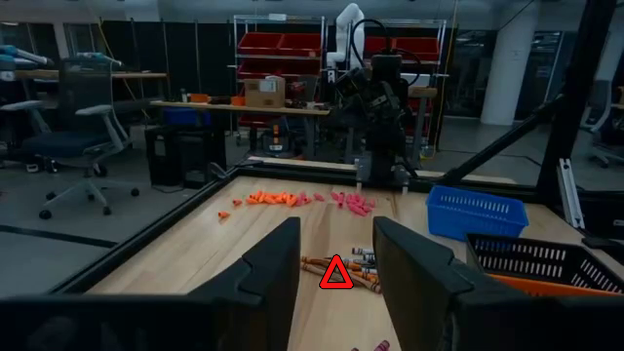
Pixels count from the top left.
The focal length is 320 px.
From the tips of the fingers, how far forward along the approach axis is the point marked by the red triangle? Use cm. Close to 27.1 cm.
